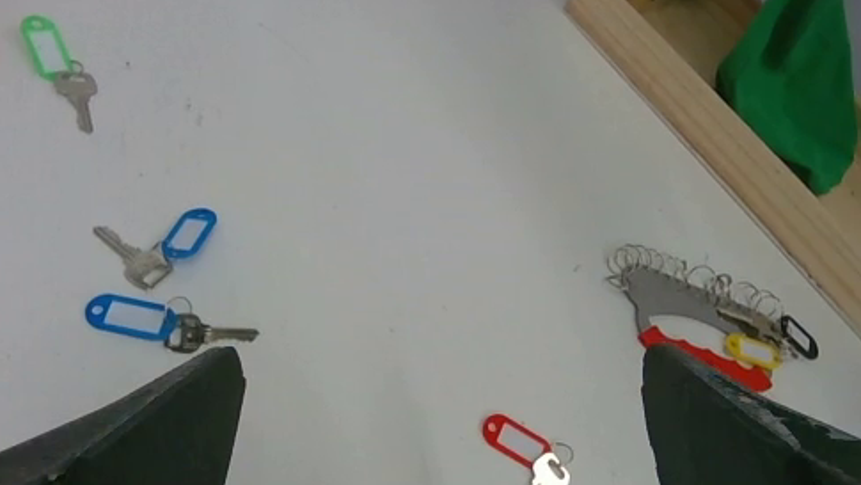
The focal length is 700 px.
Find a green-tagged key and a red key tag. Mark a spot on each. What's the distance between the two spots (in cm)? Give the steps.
Green-tagged key: at (41, 36), depth ~ 45.8 cm
Red key tag: at (506, 436), depth ~ 43.2 cm
Gap across the image ~ 40.3 cm
Depth gap = 45.8 - 43.2 = 2.6 cm
Straight-line distance = sqrt(gap across the image**2 + depth gap**2) = sqrt(40.3**2 + 2.6**2) = 40.4 cm
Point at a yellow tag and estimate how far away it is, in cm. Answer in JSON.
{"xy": [744, 349], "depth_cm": 54.5}
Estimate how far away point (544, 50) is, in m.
0.676
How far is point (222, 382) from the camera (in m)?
0.134
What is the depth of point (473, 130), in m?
0.578
